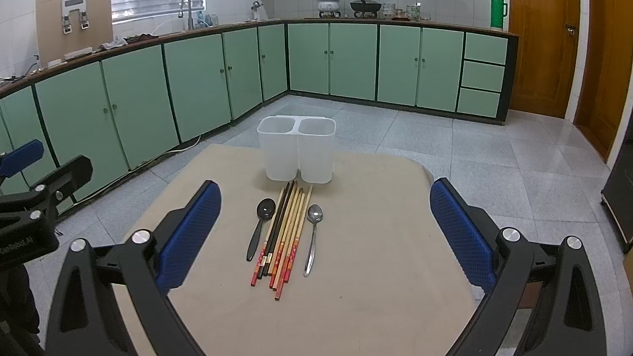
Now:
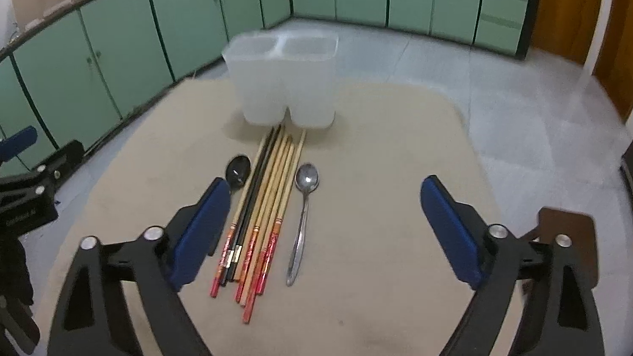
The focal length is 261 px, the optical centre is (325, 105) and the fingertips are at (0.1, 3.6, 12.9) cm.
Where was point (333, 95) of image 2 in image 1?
[331, 162]
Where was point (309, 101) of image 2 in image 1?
[316, 165]
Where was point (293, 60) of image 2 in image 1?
[305, 135]
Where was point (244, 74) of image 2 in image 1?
[270, 145]
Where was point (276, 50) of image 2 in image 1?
[294, 128]
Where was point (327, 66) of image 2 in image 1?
[329, 140]
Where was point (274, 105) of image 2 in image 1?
[290, 167]
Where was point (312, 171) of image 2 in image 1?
[318, 209]
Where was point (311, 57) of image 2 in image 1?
[318, 134]
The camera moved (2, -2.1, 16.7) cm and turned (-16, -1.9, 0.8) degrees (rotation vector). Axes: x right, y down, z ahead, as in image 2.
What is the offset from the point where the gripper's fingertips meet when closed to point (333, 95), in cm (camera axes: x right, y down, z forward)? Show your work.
Match in image 1: (331, 162)
Lens distortion: small
Corrected for the turn = (331, 162) rotated by (16, 1.9, -0.8) degrees = (340, 88)
Disparity in x = 340 - 333 = 7 px, too small to triangulate
Estimated depth ≈ 34.0 cm
Right of the camera = (x - centre x) × depth / focal length = (333 - 325) × 34.0 / 261 = 1.0 cm
Down from the camera = (y - centre y) × depth / focal length = (95 - 105) × 34.0 / 261 = -1.3 cm
From the fingertips = (right, down, depth) - fingertips = (1.0, -1.3, 34.0) - (0.1, 3.6, 12.9) = (0.9, -4.9, 21.1) cm
Between the fingers? no
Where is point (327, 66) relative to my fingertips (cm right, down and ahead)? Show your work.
Match in image 1: (329, 140)
Lens distortion: too large to triangulate
Estimated depth ≈ 30.3 cm
Right of the camera = (x - centre x) × depth / focal length = (327 - 325) × 30.3 / 261 = 0.2 cm
Down from the camera = (y - centre y) × depth / focal length = (66 - 105) × 30.3 / 261 = -4.5 cm
From the fingertips = (right, down, depth) - fingertips = (0.2, -4.5, 30.3) - (0.1, 3.6, 12.9) = (0.1, -8.1, 17.4) cm
Between the fingers? no
